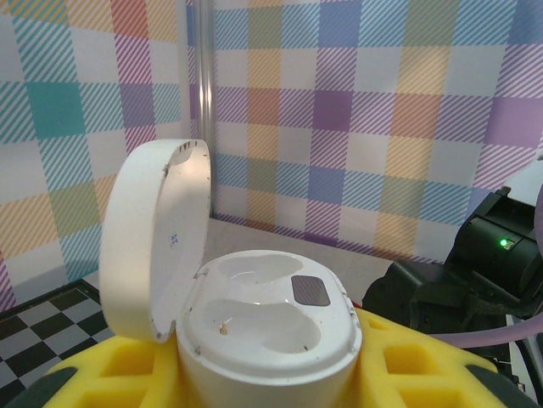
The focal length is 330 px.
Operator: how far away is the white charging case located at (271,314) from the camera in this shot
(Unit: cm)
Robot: 7.0 centimetres
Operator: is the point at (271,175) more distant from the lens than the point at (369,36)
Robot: yes
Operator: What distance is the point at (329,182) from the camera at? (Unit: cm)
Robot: 81.1 centimetres
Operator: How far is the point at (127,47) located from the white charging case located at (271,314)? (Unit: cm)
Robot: 73.1 centimetres
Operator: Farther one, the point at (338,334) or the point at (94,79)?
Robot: the point at (94,79)
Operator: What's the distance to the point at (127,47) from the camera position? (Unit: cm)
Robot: 65.6 centimetres
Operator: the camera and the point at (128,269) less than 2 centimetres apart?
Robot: no
